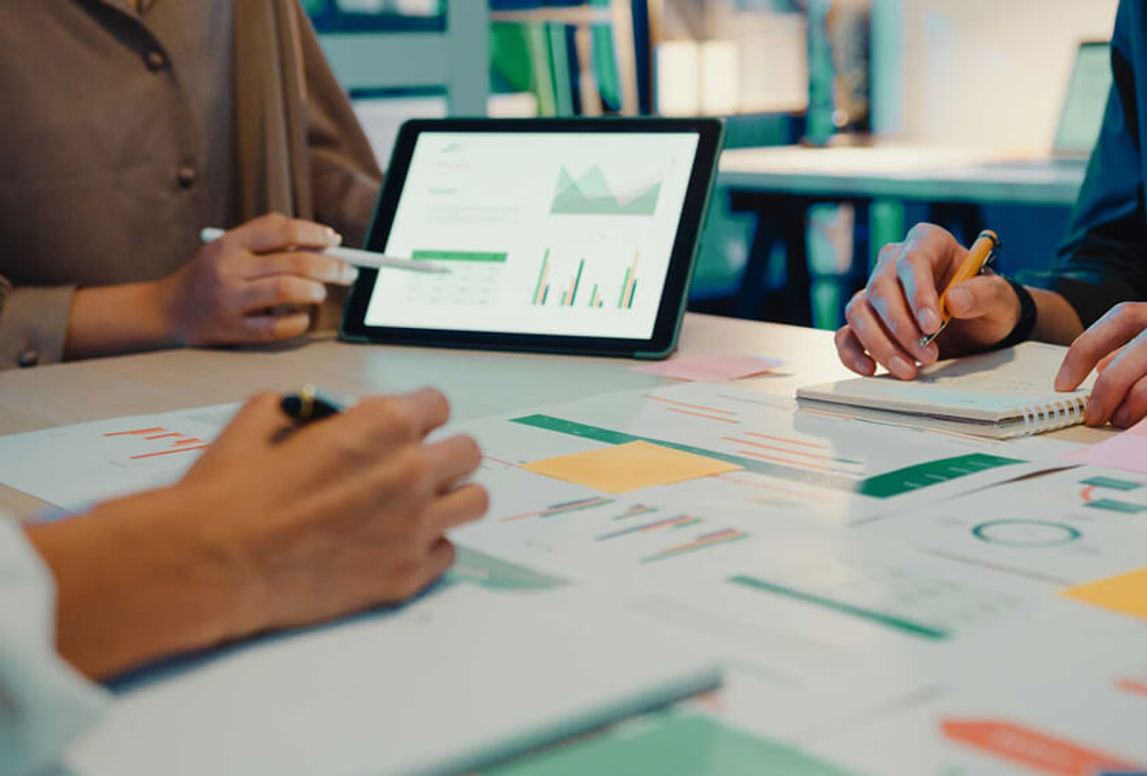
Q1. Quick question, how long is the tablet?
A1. 23.1 cm

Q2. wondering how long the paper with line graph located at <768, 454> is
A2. 29.5 cm

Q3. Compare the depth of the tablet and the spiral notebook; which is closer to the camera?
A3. the spiral notebook

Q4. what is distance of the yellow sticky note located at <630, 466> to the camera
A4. 90.5 cm

